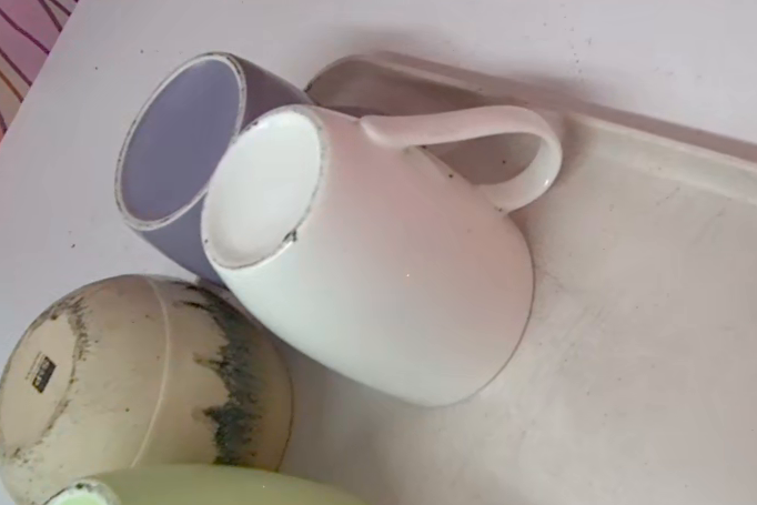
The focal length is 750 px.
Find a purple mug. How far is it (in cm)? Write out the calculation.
Position in the image: (219, 90)
Endpoints: (156, 247), (246, 61)
Size in the image = sqrt((246 - 156)^2 + (247 - 61)^2) = 207 px
Physical size: about 7.4 cm
Depth = focal length * physical size / size in the image = 750 * 7.4 / 207 = 26.8 cm
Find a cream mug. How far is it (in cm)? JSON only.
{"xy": [374, 256], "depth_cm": 22.2}
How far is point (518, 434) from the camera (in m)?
0.26
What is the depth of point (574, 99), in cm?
31.0
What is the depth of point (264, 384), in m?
0.30
